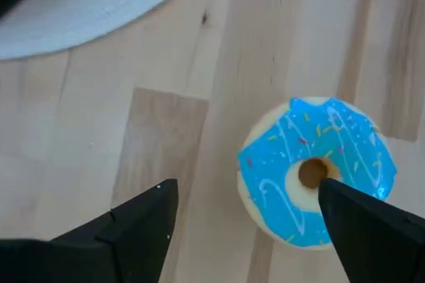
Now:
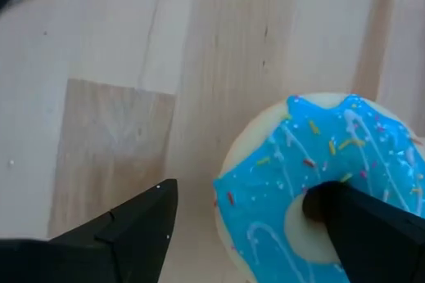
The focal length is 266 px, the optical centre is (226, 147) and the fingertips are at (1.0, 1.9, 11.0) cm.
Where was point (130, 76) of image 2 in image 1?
[177, 85]
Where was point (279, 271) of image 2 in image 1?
[280, 213]
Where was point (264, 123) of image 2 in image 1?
[273, 114]
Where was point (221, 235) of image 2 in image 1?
[240, 190]
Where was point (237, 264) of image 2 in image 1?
[250, 209]
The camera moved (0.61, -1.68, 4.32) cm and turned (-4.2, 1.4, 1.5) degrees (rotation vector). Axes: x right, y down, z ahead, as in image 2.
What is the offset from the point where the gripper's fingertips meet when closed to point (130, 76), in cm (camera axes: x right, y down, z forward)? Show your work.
In image 1: (177, 85)
Lens distortion: small
Without the rotation = (177, 85) rotated by (4.2, -1.4, -1.5) degrees = (167, 65)
Parallax in x = 167 - 130 = 37 px
Pixels from centre = 167 - 226 = -59 px
Depth = (focal length * move right - pixels from centre * move ahead) / parallax = (266 * 0.61 - (-59) * 4.32) / 37 = (162.26 - (-254.88)) / 37 = 417.14 / 37 = 11.3 cm
Right of the camera = (x - centre x) * depth / focal length = (130 - 226) * 11.3 / 266 = -4.1 cm
Down from the camera = (y - centre y) * depth / focal length = (76 - 147) * 11.3 / 266 = -3.0 cm
Offset = (right, down, depth) - fingertips = (-4.1, -3.0, 11.3) - (1.0, 1.9, 11.0) = (-5.1, -4.9, 0.3) cm
Between the fingers? no
